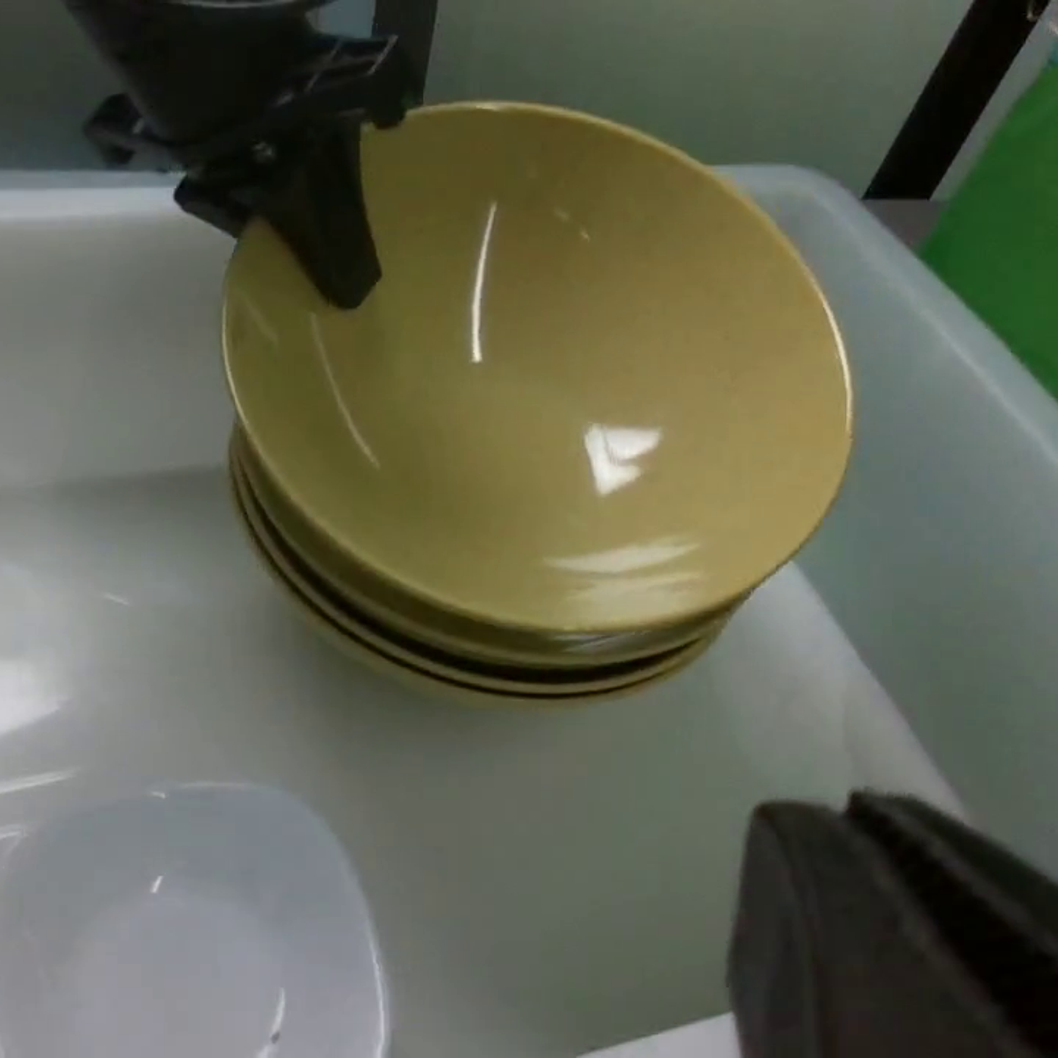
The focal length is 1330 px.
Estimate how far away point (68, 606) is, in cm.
58.2
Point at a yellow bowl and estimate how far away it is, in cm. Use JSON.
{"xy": [554, 431], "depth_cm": 55.6}
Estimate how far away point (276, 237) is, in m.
0.498
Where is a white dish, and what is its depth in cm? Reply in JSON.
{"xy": [175, 930], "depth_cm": 45.1}
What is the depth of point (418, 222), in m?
0.545
